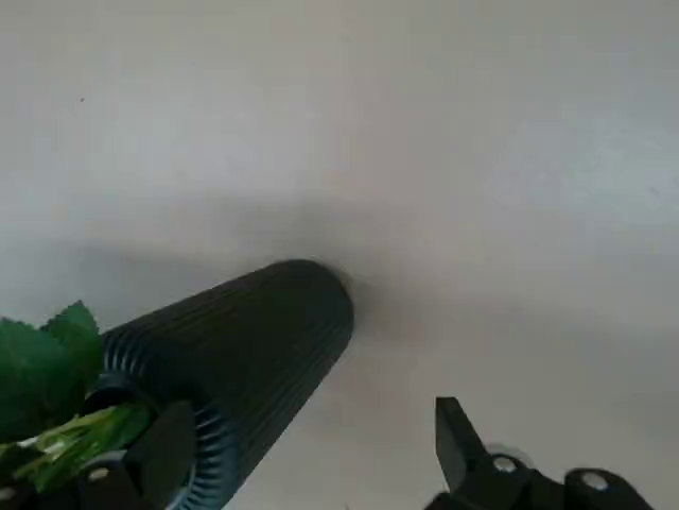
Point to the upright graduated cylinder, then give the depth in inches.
upright graduated cylinder not found

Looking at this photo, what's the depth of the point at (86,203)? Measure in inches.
15.5

